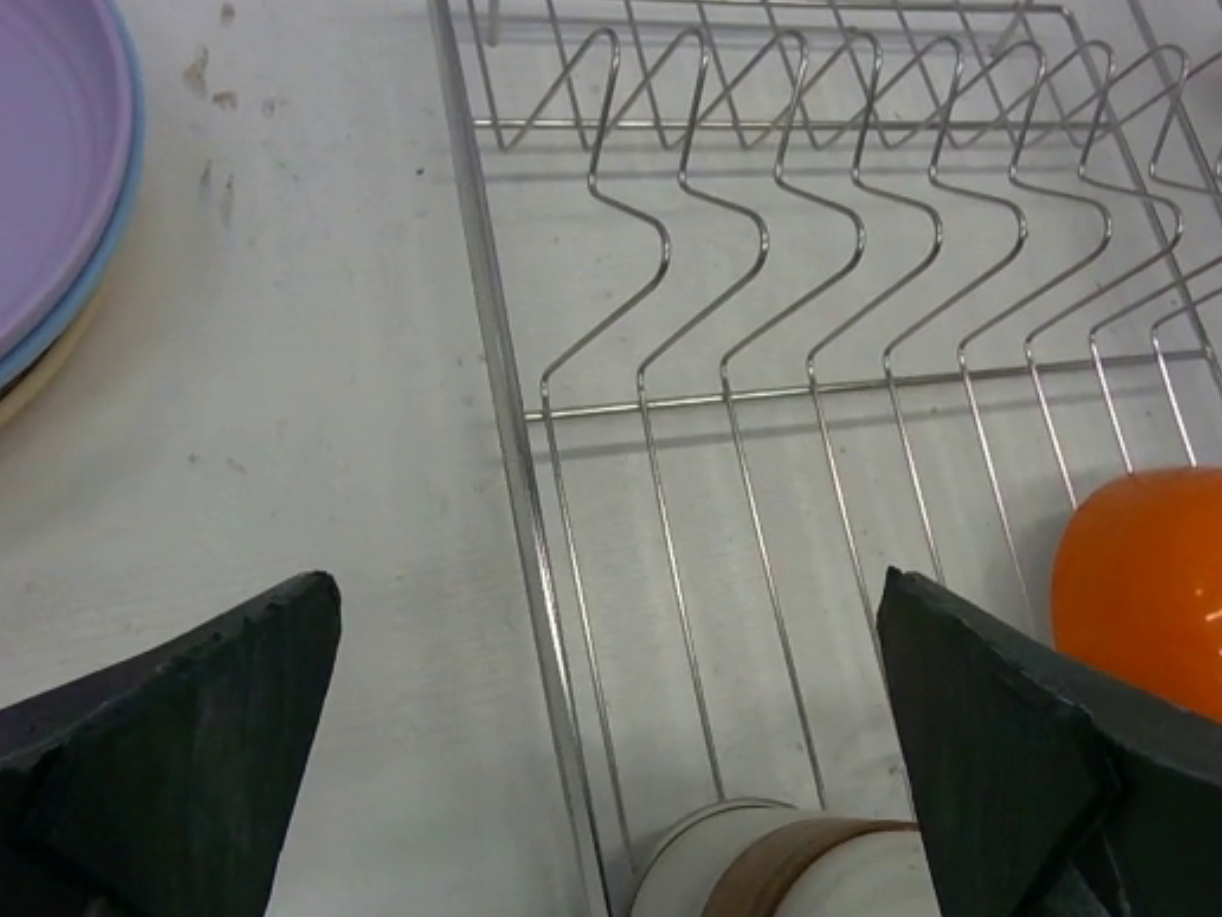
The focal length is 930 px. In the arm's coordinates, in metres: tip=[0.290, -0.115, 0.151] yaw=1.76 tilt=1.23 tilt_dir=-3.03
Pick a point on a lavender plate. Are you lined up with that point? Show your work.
Lavender plate: pixel (8, 107)
Where the gripper would land if lowered vertically: (509, 741)
Error right in the image: about -0.153 m
Error up in the image: about 0.160 m
Image right, in the arm's axes = (cos(yaw), sin(yaw)) = (cos(1.76), sin(1.76)) = (-0.188, 0.982)
Image up, in the arm's axes = (-sin(yaw), cos(yaw)) = (-0.982, -0.188)
Move = error right * image right + error up * image up = -0.153 * (-0.188, 0.982) + 0.160 * (-0.982, -0.188) = (-0.128, -0.180) m
Target = tip + move = (0.290, -0.115) + (-0.128, -0.180) = (0.162, -0.295) m
Length of the move = sqrt((-0.128)^2 + (-0.180)^2) = 0.221 m
Lined up (within 0.02 m)? 0.221 >= 0.02, so no
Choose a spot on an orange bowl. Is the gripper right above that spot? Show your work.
Orange bowl: pixel (1218, 588)
Where the gripper would land if lowered vertically: (509, 741)
Error right in the image: about 0.196 m
Error up in the image: about 0.040 m
Image right, in the arm's axes = (cos(yaw), sin(yaw)) = (cos(1.76), sin(1.76)) = (-0.188, 0.982)
Image up, in the arm's axes = (-sin(yaw), cos(yaw)) = (-0.982, -0.188)
Move = error right * image right + error up * image up = 0.196 * (-0.188, 0.982) + 0.040 * (-0.982, -0.188) = (-0.076, 0.185) m
Target = tip + move = (0.290, -0.115) + (-0.076, 0.185) = (0.214, 0.070) m
Length of the move = sqrt((-0.076)^2 + 0.185^2) = 0.200 m
Lined up (within 0.02 m)? 0.200 >= 0.02, so no
